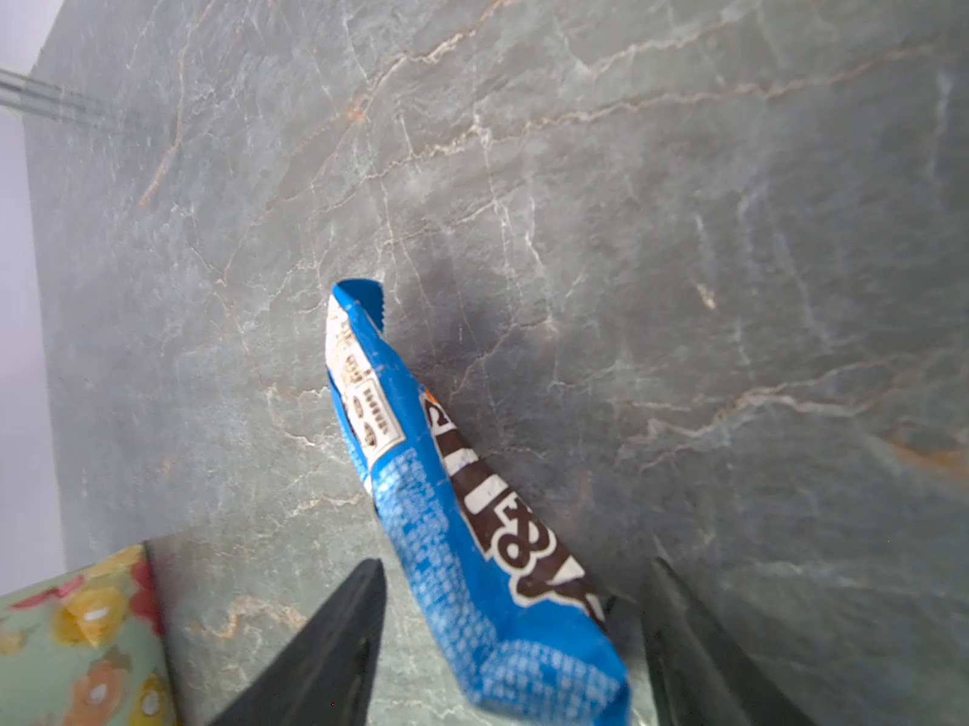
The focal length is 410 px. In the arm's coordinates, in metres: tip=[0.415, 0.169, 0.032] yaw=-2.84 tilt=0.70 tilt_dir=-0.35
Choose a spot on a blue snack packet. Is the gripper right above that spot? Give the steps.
Blue snack packet: pixel (446, 501)
Going straight down, the gripper lands at: (509, 585)
Gap right in the image ≈ -0.009 m
Gap up in the image ≈ 0.021 m
Image right, in the arm's axes = (cos(yaw), sin(yaw)) = (cos(-2.84), sin(-2.84)) = (-0.955, -0.297)
Image up, in the arm's axes = (-sin(yaw), cos(yaw)) = (0.297, -0.955)
Move = gap right * image right + gap up * image up = -0.009 * (-0.955, -0.297) + 0.021 * (0.297, -0.955) = (0.015, -0.017) m
Target = tip + move = (0.415, 0.169) + (0.015, -0.017) = (0.430, 0.152) m
Distance to move = sqrt(0.015^2 + (-0.017)^2) = 0.023 m
Lined up (within 0.02 m)? 0.023 >= 0.02, so no
